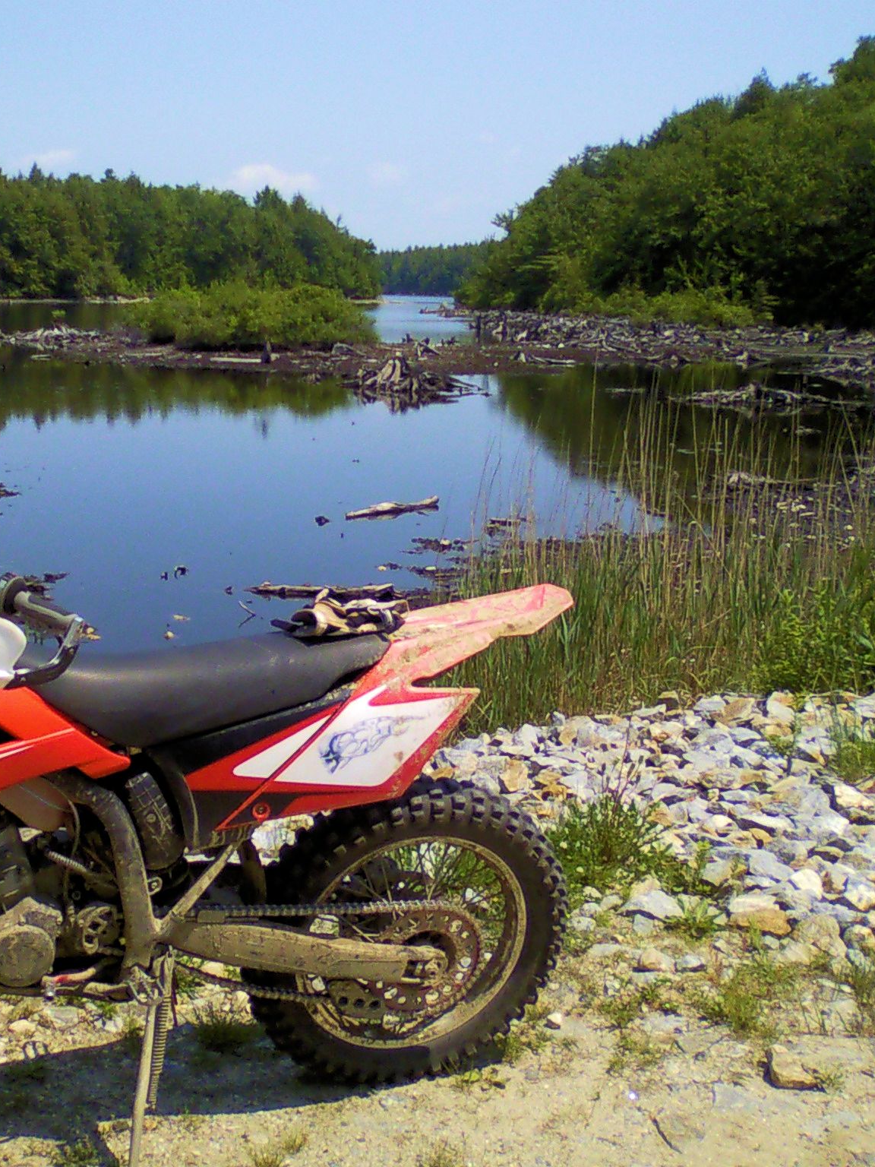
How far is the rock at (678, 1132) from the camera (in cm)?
272.9
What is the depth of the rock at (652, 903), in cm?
374.2
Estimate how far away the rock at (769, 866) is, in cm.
400.4
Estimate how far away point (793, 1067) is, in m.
2.873
